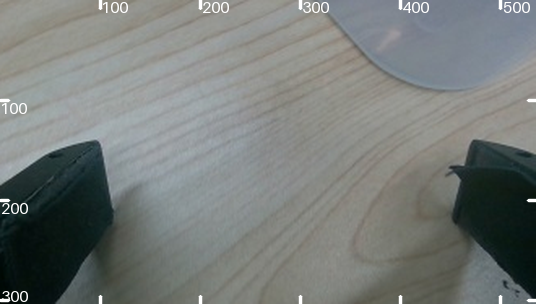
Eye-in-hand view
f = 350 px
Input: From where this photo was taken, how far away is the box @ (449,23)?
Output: 127 millimetres
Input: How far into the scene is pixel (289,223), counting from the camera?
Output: 100 millimetres
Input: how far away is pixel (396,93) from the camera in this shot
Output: 117 millimetres
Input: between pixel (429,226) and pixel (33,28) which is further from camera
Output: Pixel (33,28)
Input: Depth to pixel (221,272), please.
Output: 94 millimetres
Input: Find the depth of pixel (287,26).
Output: 125 millimetres
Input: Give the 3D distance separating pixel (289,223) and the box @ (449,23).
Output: 92 millimetres
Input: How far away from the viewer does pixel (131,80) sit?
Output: 115 millimetres
